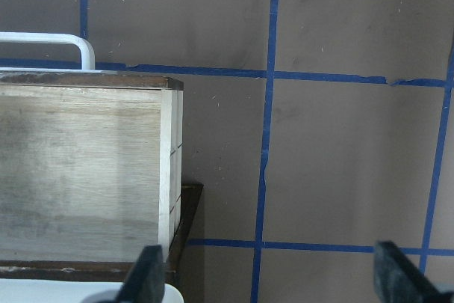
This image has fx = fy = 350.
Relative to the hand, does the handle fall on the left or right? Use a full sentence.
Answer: Relative to the end effector, the handle falls on the left.
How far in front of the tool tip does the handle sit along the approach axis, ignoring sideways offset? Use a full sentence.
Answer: Depth-wise, along the approach, the handle lies in front of the fingers by 150 millimetres.
